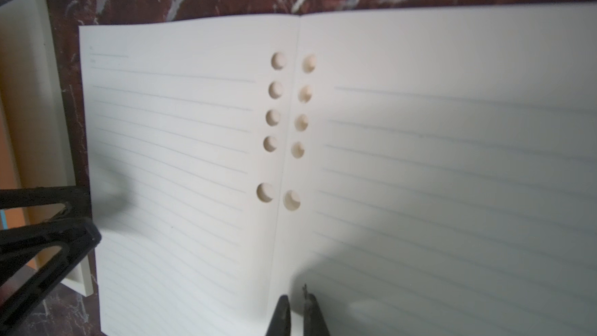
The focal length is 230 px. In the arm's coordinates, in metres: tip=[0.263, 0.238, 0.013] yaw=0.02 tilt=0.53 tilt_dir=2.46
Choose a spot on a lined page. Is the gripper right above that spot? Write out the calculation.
Lined page: at (454, 235)
Where the gripper would land: (302, 299)
Error right in the picture ≈ 0.053 m
Error up in the picture ≈ 0.036 m
Picture right, in the arm's axes = (cos(yaw), sin(yaw)) = (cos(0.02), sin(0.02)) = (1.000, 0.020)
Picture up, in the arm's axes = (-sin(yaw), cos(yaw)) = (-0.020, 1.000)
Move = error right · picture right + error up · picture up = 0.053 · (1.000, 0.020) + 0.036 · (-0.020, 1.000) = (0.052, 0.037) m
Goal = tip + move = (0.263, 0.238) + (0.052, 0.037) = (0.315, 0.275) m
Length of the move = √(0.052² + 0.037²) = 0.064 m
Lined up (within 0.02 m)? 0.064 ≥ 0.02, so no
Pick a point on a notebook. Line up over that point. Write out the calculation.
Notebook: at (390, 158)
Where the gripper would land: (302, 299)
Error right in the picture ≈ 0.032 m
Error up in the picture ≈ 0.058 m
Picture right, in the arm's axes = (cos(yaw), sin(yaw)) = (cos(0.02), sin(0.02)) = (1.000, 0.020)
Picture up, in the arm's axes = (-sin(yaw), cos(yaw)) = (-0.020, 1.000)
Move = error right · picture right + error up · picture up = 0.032 · (1.000, 0.020) + 0.058 · (-0.020, 1.000) = (0.031, 0.059) m
Goal = tip + move = (0.263, 0.238) + (0.031, 0.059) = (0.294, 0.297) m
Length of the move = √(0.031² + 0.059²) = 0.067 m
Lined up before the move (within 0.02 m)? 0.067 ≥ 0.02, so no
